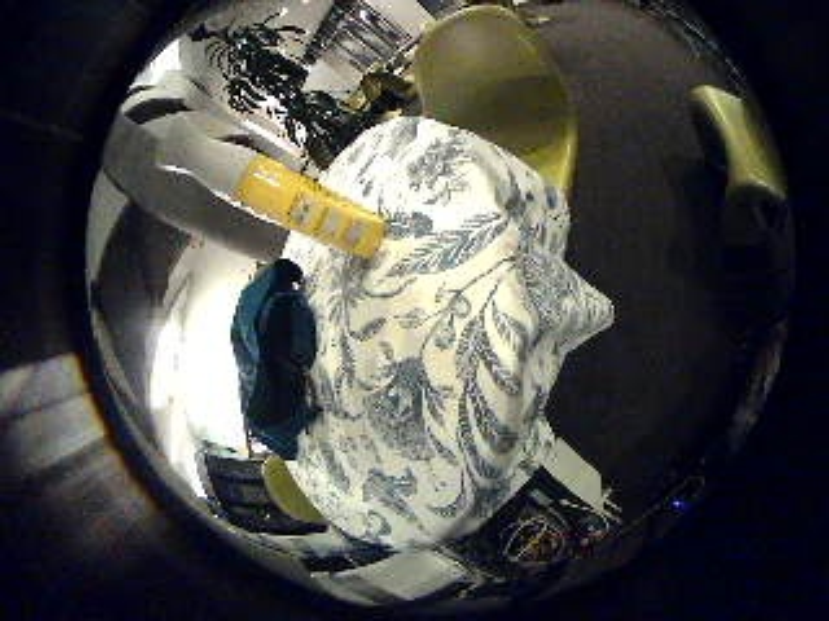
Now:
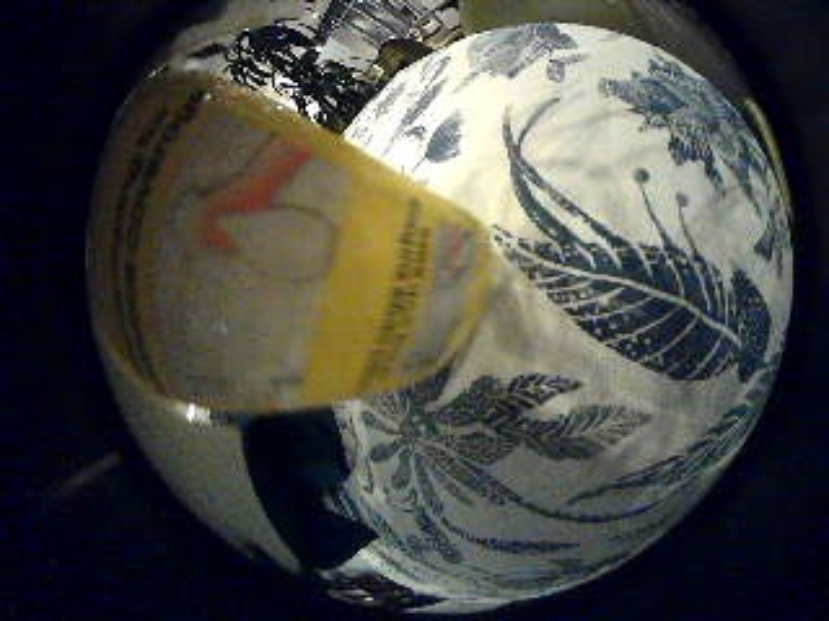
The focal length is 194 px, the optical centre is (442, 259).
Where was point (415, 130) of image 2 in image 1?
[362, 180]
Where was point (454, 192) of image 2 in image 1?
[366, 207]
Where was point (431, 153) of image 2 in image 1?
[364, 193]
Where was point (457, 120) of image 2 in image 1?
[373, 179]
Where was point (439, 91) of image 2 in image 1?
[373, 160]
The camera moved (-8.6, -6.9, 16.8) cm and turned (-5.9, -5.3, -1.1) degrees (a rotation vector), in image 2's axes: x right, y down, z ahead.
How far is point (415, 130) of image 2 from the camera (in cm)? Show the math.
In image 1: (362, 180)
Lens distortion: too large to triangulate
Estimated depth ≈ 13.0 cm
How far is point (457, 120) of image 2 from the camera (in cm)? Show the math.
In image 1: (373, 179)
Lens distortion: too large to triangulate
Estimated depth ≈ 9.9 cm
